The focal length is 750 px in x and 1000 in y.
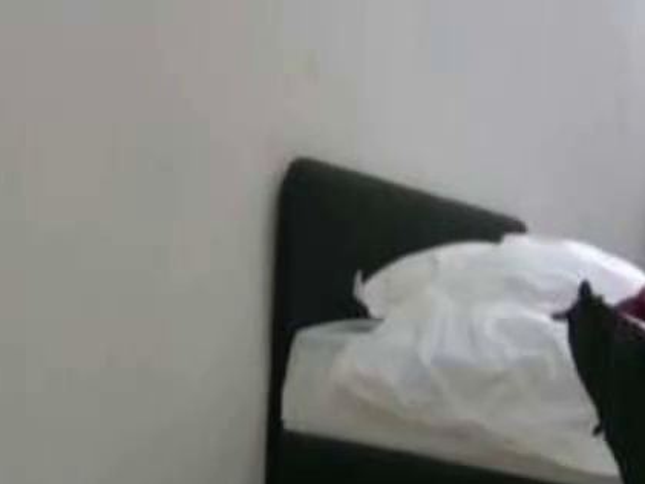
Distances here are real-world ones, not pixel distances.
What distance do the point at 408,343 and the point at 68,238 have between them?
0.726 metres

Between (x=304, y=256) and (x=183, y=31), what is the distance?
50.9cm

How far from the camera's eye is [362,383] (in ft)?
5.400

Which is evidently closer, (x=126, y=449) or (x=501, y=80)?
(x=126, y=449)

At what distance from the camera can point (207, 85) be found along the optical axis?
1662 millimetres

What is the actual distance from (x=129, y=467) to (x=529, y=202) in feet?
6.609

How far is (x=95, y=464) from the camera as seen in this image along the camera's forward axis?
4.635 feet

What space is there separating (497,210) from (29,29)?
1.900m

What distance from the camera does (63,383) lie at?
135.8 centimetres

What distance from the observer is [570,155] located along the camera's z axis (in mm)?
3355

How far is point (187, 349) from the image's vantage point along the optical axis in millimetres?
1613

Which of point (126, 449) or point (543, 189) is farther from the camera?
point (543, 189)

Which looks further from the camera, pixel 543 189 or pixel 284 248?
pixel 543 189

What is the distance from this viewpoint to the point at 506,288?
69.69 inches

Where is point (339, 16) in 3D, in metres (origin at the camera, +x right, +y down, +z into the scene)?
(0.035, -0.446, 2.051)

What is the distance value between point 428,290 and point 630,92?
2.614 meters

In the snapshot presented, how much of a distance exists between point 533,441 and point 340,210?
73.0 centimetres

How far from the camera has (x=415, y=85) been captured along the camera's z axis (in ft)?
7.754

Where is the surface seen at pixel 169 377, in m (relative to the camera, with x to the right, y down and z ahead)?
(-0.330, 0.217, 1.570)

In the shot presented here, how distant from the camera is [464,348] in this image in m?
1.546

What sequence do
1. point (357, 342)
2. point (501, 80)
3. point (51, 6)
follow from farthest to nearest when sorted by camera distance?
point (501, 80) → point (357, 342) → point (51, 6)

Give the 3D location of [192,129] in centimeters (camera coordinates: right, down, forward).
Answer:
(-28.7, -18.5, 162.8)

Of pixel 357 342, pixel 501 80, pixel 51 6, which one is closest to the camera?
pixel 51 6
